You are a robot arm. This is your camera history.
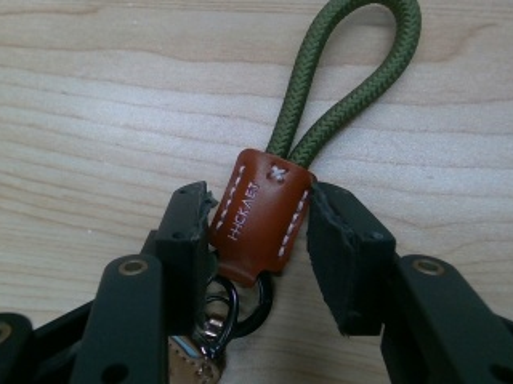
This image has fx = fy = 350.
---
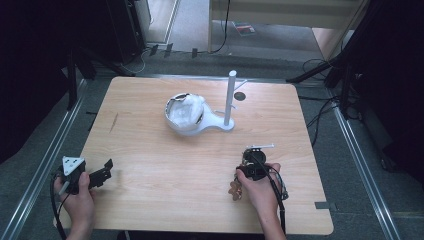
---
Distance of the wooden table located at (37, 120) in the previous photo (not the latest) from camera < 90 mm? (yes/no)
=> no
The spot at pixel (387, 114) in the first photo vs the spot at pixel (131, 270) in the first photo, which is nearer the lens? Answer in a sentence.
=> The spot at pixel (131, 270) in the first photo is nearer.
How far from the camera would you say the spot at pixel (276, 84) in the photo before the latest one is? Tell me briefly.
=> Looks like 119 mm.
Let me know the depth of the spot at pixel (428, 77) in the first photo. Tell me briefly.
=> Roughly 115 mm.
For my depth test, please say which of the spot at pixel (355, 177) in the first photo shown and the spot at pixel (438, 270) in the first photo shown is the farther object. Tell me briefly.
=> The spot at pixel (355, 177) in the first photo shown.
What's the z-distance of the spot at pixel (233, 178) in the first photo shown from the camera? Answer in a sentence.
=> It's roughly 106 mm from the lens.
